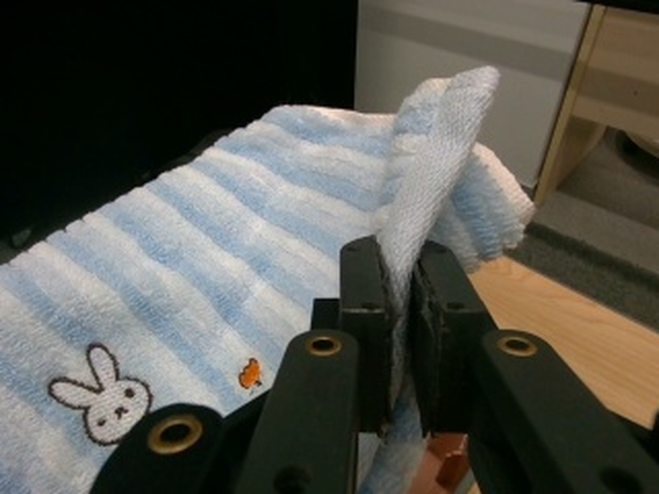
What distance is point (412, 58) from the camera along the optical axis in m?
1.377

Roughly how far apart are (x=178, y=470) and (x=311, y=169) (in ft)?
0.451

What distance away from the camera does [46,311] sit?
12.2 centimetres

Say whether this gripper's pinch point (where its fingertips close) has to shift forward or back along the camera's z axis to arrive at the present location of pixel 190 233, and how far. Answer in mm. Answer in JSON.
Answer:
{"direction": "forward", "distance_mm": 52}

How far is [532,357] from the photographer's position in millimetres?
64

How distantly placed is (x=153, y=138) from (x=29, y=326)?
141.0 cm

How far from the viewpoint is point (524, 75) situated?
3.893ft

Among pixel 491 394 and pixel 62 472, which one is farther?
pixel 62 472

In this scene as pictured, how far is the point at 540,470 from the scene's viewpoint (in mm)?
49

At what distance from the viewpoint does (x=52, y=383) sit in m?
0.113

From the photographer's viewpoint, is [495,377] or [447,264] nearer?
[495,377]

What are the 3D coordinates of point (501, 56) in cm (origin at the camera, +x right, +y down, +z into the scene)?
(47.4, -52.4, 120.1)

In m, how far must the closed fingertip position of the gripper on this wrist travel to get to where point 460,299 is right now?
0.034

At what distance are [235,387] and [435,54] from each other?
4.588 feet

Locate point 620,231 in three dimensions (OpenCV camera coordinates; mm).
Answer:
(865, -46, 1276)

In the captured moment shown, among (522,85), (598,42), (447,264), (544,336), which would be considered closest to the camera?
(447,264)

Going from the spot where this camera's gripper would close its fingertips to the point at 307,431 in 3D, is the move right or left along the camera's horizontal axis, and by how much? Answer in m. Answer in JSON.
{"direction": "left", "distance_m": 0.018}

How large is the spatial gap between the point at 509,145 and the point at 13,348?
140.5 centimetres

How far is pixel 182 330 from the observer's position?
0.131 meters

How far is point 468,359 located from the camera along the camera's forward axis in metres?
0.074

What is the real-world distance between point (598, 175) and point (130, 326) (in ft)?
5.582

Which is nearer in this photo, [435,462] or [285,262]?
[285,262]

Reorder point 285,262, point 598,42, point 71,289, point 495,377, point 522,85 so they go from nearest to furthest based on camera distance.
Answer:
point 495,377 < point 71,289 < point 285,262 < point 598,42 < point 522,85

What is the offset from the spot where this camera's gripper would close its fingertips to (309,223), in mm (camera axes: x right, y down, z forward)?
(-22, -15, 51)

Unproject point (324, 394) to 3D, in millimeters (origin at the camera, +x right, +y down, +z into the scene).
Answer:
(-1, 20, 61)

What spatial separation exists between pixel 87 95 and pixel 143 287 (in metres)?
1.336

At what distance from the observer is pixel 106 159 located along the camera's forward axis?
4.437 feet
